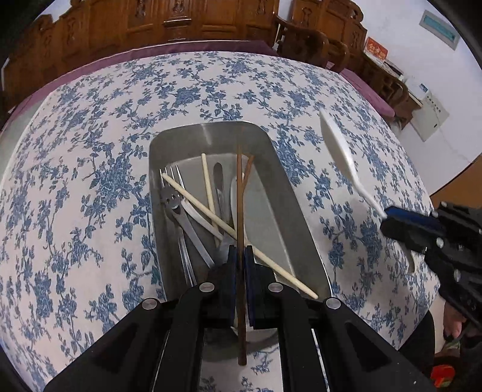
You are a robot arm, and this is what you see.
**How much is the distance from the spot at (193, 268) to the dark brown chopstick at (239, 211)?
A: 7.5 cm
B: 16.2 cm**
A

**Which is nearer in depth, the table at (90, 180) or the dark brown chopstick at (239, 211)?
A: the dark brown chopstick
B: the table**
A

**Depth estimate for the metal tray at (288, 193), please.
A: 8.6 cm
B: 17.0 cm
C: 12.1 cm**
B

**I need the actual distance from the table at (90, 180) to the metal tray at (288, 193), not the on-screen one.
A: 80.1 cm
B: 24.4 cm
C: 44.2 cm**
B

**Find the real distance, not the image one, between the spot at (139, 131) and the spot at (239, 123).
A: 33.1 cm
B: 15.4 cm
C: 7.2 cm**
B

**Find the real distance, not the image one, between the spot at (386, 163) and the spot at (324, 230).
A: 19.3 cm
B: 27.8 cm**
B

